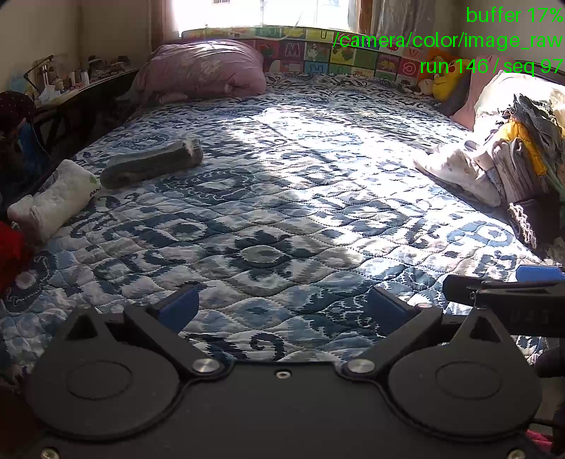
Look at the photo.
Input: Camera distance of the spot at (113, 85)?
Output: 130.9 cm
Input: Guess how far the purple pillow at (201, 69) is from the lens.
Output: 108.9 cm
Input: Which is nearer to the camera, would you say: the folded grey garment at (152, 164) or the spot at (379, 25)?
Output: the folded grey garment at (152, 164)
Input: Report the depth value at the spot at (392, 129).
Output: 91.7 cm
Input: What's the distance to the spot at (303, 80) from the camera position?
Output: 159.2 cm
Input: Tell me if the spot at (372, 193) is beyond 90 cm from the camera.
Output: no
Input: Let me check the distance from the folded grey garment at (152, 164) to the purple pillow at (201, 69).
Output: 84.0 cm
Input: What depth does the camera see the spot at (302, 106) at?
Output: 109.9 cm
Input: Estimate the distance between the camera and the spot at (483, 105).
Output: 84.8 cm
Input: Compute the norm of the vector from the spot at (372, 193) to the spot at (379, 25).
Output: 163.2 cm
